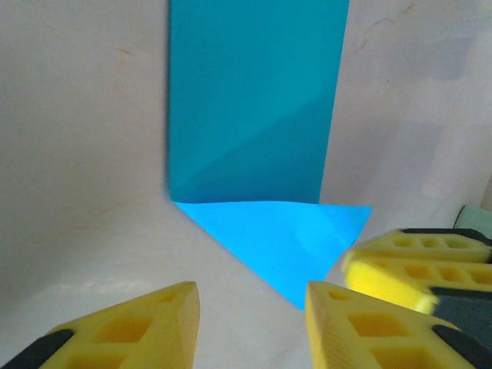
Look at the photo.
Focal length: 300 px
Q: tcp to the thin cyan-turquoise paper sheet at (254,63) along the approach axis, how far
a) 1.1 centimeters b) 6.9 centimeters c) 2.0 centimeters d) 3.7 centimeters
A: b
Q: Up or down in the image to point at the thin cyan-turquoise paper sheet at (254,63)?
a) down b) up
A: b
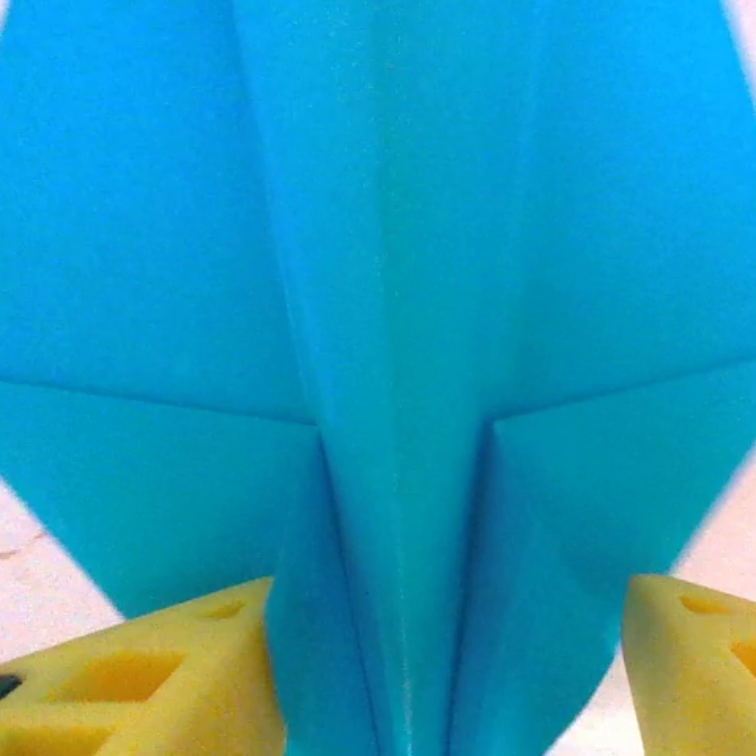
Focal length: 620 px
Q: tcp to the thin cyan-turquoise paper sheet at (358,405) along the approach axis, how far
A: 1.0 centimeters
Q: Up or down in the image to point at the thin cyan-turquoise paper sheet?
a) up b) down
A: a
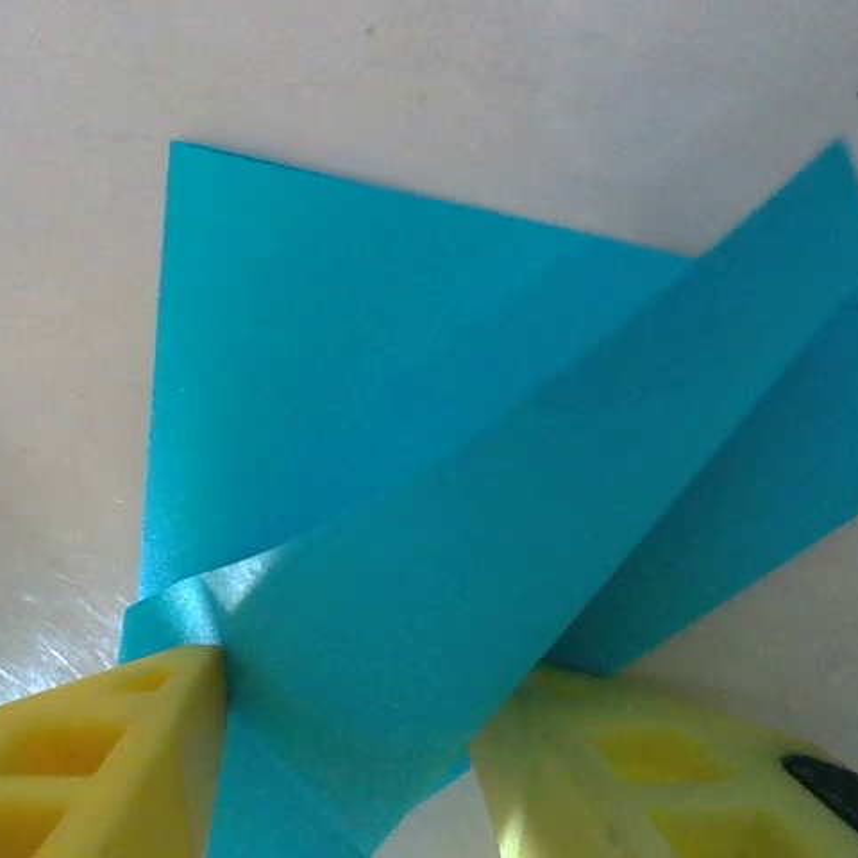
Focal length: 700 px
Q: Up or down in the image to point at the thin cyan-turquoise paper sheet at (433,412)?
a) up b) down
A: a
